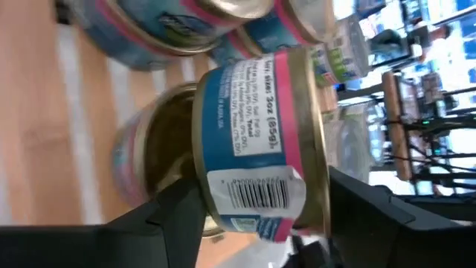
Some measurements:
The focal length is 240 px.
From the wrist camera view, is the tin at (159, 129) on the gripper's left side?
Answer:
Yes
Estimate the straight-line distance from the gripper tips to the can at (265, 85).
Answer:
Around 47 mm
